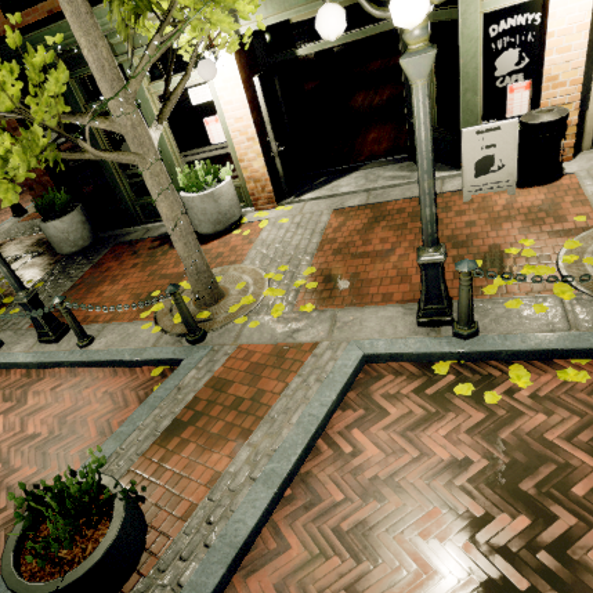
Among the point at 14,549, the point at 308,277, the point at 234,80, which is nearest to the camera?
the point at 14,549

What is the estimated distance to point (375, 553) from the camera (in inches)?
125

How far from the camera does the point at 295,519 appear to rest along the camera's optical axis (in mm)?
3558

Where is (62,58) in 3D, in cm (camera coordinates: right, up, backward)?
(-433, 431, -858)

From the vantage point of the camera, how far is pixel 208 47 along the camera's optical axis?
5.50m

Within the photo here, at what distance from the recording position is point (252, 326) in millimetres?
5842

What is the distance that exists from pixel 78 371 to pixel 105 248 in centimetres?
431

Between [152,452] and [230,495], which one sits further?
[152,452]

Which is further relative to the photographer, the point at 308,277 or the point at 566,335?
the point at 308,277

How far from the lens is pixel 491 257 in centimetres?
587

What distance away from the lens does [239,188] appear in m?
9.25

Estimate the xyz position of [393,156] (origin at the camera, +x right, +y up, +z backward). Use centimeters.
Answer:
(197, 280, -969)

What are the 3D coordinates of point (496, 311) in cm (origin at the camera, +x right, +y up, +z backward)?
(217, -20, -494)

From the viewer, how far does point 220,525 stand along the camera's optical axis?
3502mm

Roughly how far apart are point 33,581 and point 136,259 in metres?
6.73

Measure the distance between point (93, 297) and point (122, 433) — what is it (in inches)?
156

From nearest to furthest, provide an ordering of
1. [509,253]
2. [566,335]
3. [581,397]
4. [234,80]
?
[581,397]
[566,335]
[509,253]
[234,80]

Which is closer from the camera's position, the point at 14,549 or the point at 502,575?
the point at 502,575

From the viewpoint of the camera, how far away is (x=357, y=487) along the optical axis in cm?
368

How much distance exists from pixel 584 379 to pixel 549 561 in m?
1.81

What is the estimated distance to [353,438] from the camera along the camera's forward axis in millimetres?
4121

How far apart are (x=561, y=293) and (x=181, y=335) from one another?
15.2ft

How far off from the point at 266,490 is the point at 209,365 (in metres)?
2.07
